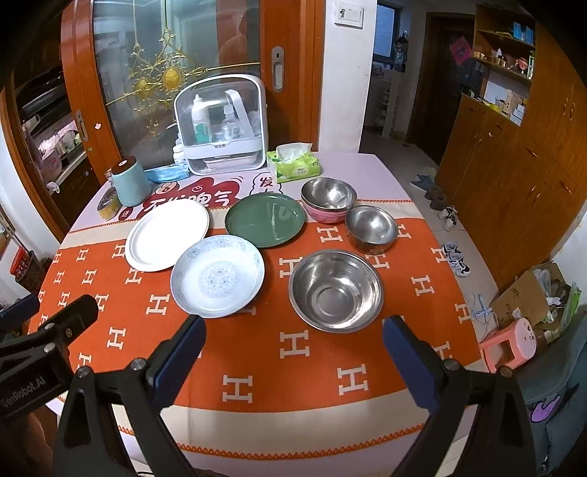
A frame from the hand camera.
Prompt: Compare the depth of the patterned plate and the surface at (253, 422). Which is farther?
Response: patterned plate

Prompt: When you look at this picture and think about how far things are from the camera, which would you say is nearer, the desk seen at (293, 371) or the surface at (310, 132)?
Response: desk seen at (293, 371)

Prompt: Please determine how far apart the surface at (256, 404) and the large steel bowl seen at (336, 289) are. Use cm. Digits only.
Response: 23.7

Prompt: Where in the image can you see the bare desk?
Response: Not in view.

